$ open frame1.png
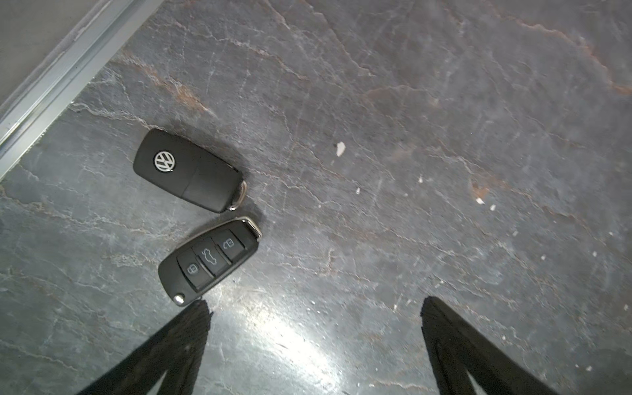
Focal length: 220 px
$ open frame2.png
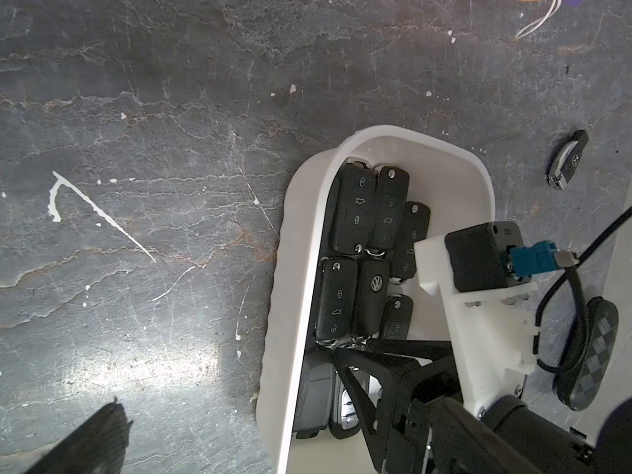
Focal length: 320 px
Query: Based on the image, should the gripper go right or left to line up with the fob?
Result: Right.
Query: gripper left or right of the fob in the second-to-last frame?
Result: Right.
